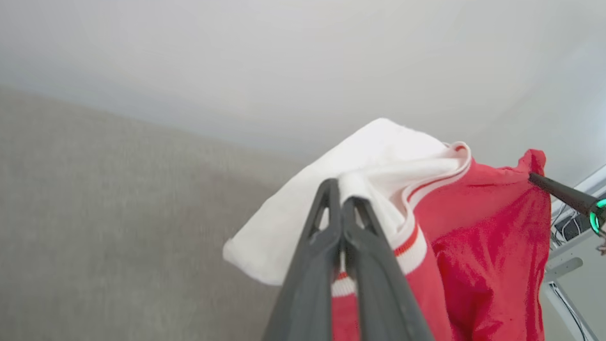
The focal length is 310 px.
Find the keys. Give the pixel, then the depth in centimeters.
not in the image
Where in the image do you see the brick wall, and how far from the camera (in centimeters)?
no brick wall in view
Give the pixel coordinates of the pale wall.
(x=318, y=16)
What margin of depth does the point at (x=512, y=16) have over the point at (x=76, y=319)?
28.3 cm
Is the point at (x=299, y=104) further away from the camera than the point at (x=168, y=332)?
yes
